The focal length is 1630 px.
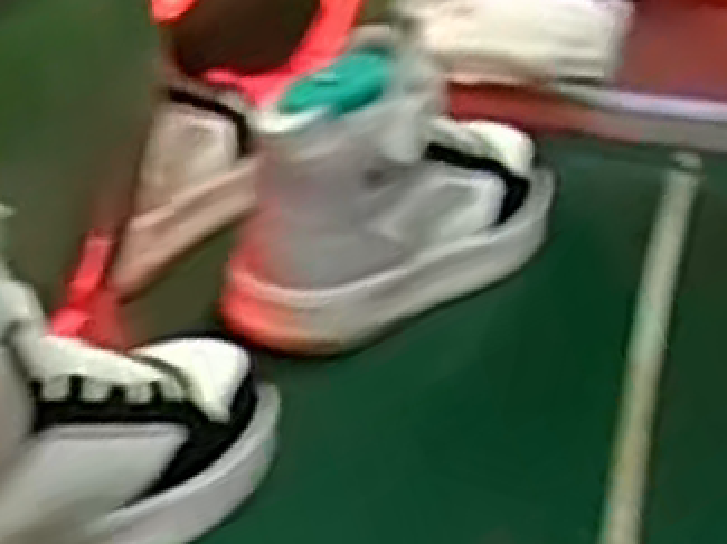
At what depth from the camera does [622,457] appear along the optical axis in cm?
77.2

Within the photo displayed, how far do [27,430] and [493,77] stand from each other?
649 mm

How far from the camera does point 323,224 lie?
82.4 cm

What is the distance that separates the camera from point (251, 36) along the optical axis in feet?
3.451

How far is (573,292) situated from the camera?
3.130 ft

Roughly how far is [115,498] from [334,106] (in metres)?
0.259

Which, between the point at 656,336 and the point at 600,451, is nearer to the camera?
the point at 600,451

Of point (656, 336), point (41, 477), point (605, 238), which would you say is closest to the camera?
point (41, 477)

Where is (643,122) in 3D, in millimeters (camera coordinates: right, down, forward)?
(196, -105, 1176)

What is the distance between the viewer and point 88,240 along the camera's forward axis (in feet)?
2.524

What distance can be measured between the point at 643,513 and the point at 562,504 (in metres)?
0.038

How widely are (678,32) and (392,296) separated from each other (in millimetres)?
788

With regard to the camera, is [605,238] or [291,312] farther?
[605,238]

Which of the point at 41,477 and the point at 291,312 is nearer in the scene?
the point at 41,477

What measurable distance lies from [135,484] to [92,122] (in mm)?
177

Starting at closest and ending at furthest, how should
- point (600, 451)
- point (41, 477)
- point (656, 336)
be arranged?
point (41, 477), point (600, 451), point (656, 336)

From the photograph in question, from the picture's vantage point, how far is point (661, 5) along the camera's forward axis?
157.1 centimetres

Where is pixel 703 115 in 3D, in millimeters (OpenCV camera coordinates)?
(240, -110, 1186)

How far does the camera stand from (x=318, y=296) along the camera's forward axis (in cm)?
84.2

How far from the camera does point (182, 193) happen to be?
938 mm

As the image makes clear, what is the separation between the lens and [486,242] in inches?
36.42

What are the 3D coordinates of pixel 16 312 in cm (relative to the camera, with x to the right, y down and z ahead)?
(-12.8, 1.5, 59.9)

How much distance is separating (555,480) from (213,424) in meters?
0.172
